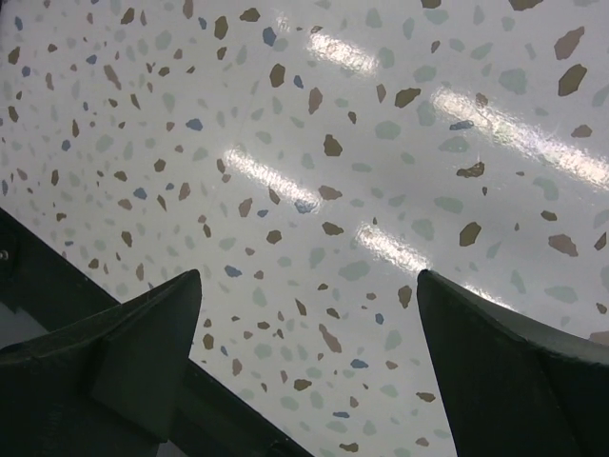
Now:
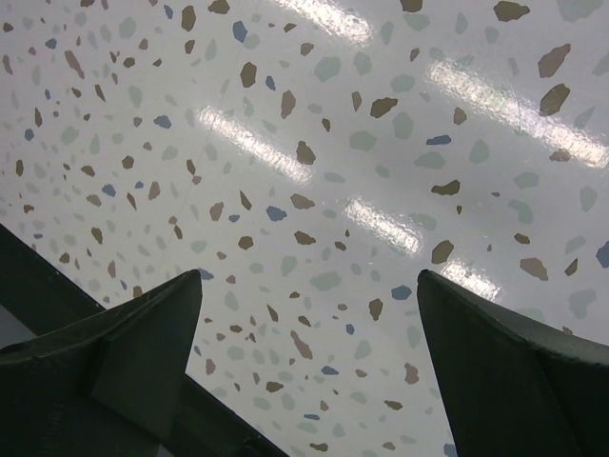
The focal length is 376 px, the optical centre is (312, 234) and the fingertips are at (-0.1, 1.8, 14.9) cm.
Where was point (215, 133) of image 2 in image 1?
[245, 132]
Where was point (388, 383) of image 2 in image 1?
[420, 373]
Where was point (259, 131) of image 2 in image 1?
[287, 128]
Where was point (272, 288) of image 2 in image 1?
[300, 281]
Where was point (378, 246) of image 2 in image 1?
[405, 231]
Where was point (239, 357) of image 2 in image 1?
[266, 355]
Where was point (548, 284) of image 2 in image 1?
[578, 260]
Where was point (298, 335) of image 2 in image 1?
[326, 328]
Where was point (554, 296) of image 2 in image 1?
[585, 272]
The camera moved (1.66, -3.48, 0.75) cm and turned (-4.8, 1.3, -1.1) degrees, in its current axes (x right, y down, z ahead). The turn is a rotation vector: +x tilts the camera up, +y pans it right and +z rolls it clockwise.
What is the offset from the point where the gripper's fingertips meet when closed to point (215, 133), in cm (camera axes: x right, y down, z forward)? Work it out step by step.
Match in image 1: (245, 132)
Lens distortion: small
With the camera's turn undone = (245, 132) rotated by (4.8, -1.3, 1.1) degrees = (237, 95)
Disparity in y = 95 − 133 = -38 px
Pixels from centre = 95 − 234 = -139 px
Depth = (focal length × move down − pixels from centre × move ahead) / disparity = (376 × (-3.48) − (-139) × 0.75) / (-38) = (-1308.48 − (-104.25)) / (-38) = -1204.23 / (-38) = 31.7 cm
Right of the camera = (x − centre x) × depth / focal length = (215 − 312) × 31.7 / 376 = -8.2 cm
Down from the camera = (y − centre y) × depth / focal length = (133 − 234) × 31.7 / 376 = -8.5 cm
From the fingertips = (right, down, depth) − fingertips = (-8.2, -8.5, 31.7) − (-0.1, 1.8, 14.9) = (-8.1, -10.3, 16.8) cm
Between the fingers? no
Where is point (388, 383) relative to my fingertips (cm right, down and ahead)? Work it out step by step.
Match in image 1: (420, 373)
Lens distortion: small
With the camera's turn undone = (420, 373) rotated by (4.8, -1.3, 1.1) degrees = (406, 339)
Disparity in y = 339 − 383 = -44 px
Pixels from centre = 339 − 234 = 105 px
Depth = (focal length × move down − pixels from centre × move ahead) / disparity = (376 × (-3.48) − 105 × 0.75) / (-44) = (-1308.48 − 78.75) / (-44) = -1387.23 / (-44) = 31.5 cm
Right of the camera = (x − centre x) × depth / focal length = (388 − 312) × 31.5 / 376 = 6.4 cm
Down from the camera = (y − centre y) × depth / focal length = (383 − 234) × 31.5 / 376 = 12.5 cm
From the fingertips = (right, down, depth) − fingertips = (6.4, 12.5, 31.5) − (-0.1, 1.8, 14.9) = (6.5, 10.7, 16.6) cm
Between the fingers? no
